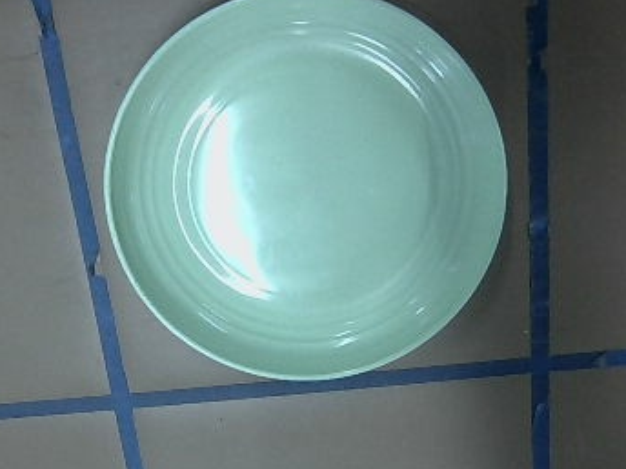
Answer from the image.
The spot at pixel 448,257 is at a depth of 0.444 meters.
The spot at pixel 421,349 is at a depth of 0.471 meters.
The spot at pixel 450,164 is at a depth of 0.433 meters.
